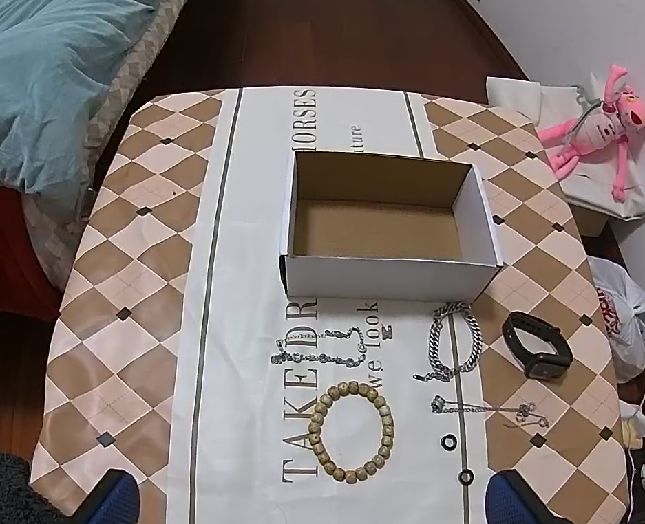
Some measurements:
Query: In terms of distance to the camera, which is greater: the spot at (x=630, y=103) or the spot at (x=305, y=159)?
Result: The spot at (x=630, y=103)
Query: the spot at (x=214, y=38) or the spot at (x=168, y=435) nearer to camera
Result: The spot at (x=168, y=435)
Query: So how far away from us is the spot at (x=559, y=467) in this picture?
Result: 30.5 cm
Query: Any idea how far the spot at (x=559, y=467) is from the spot at (x=630, y=103)?
Result: 85.4 cm
